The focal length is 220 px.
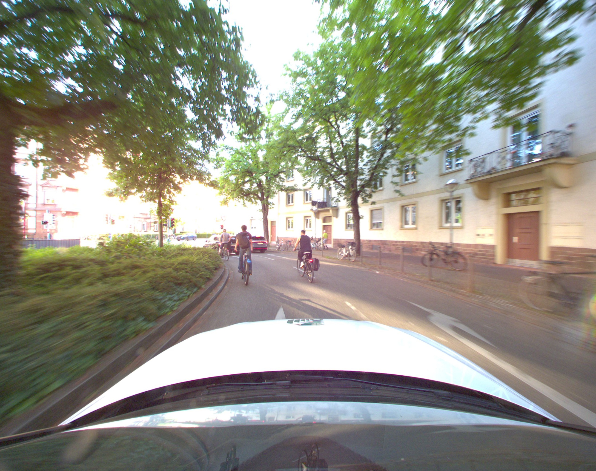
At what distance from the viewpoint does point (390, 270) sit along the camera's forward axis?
9.41 m

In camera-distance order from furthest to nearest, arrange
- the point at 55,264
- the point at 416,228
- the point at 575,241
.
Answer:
the point at 416,228 > the point at 575,241 > the point at 55,264

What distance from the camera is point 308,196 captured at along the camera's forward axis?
2554 centimetres

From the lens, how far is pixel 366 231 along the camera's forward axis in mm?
18631

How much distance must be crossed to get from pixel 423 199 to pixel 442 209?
1.37m

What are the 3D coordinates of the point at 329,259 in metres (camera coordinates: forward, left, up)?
(13.78, -1.70, -1.57)

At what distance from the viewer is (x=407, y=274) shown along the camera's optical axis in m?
8.50

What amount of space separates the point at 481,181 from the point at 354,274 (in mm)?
7433

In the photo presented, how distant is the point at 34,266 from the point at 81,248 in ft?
26.5

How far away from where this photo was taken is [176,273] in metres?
4.93

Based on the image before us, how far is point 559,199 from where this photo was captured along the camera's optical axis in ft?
26.2

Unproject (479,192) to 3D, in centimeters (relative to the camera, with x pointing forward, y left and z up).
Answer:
(1021, -811, 190)

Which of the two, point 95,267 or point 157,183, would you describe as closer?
point 95,267

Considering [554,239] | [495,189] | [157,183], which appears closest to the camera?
[554,239]

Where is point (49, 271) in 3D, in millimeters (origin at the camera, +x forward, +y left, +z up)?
(5071, 5749, -837)

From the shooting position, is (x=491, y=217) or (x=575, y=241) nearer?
(x=575, y=241)

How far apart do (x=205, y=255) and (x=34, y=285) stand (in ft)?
16.6

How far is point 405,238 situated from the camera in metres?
15.2

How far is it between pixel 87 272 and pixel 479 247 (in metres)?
14.6

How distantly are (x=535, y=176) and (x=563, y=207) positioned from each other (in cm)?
153

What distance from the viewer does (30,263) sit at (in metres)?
3.83

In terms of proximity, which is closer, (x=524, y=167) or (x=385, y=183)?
(x=524, y=167)

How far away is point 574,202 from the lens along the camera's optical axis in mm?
7617
